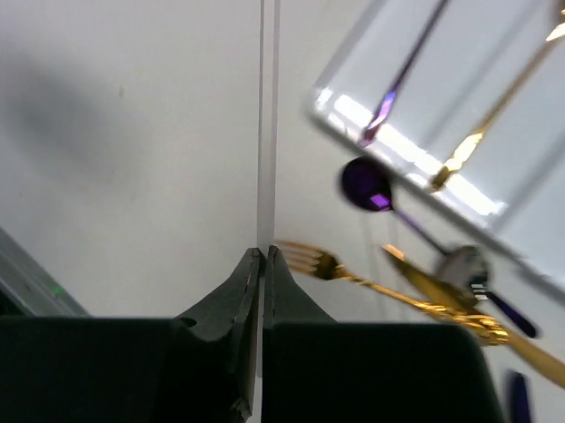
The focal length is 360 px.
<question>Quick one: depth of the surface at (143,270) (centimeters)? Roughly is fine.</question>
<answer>36 cm</answer>
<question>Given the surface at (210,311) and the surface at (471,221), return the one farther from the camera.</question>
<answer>The surface at (471,221)</answer>
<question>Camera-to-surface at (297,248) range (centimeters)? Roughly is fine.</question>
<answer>33 cm</answer>
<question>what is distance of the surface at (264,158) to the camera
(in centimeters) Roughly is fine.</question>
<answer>33 cm</answer>
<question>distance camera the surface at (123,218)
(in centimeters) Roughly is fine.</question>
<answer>36 cm</answer>
